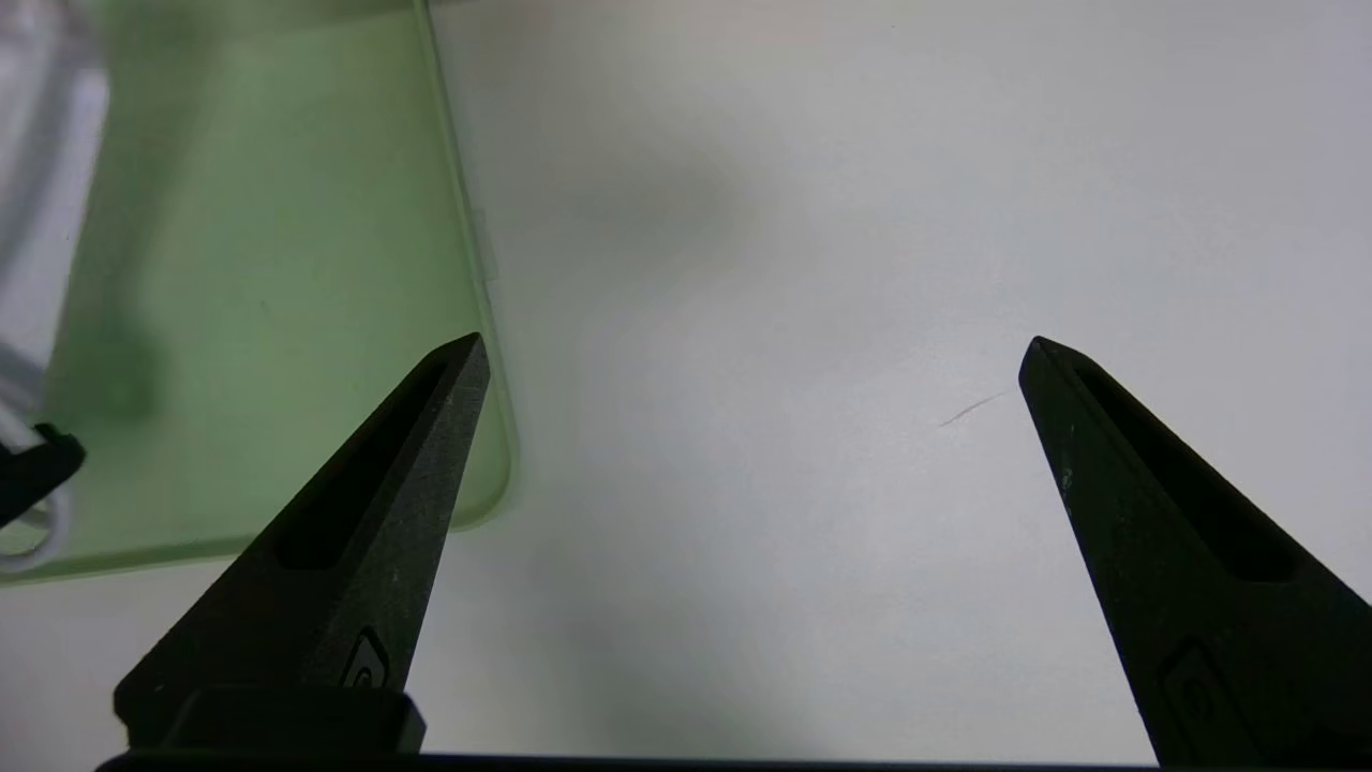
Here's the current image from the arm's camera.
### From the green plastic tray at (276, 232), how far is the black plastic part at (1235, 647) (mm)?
about 359 mm

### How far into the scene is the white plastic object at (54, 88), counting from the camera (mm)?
about 312 mm

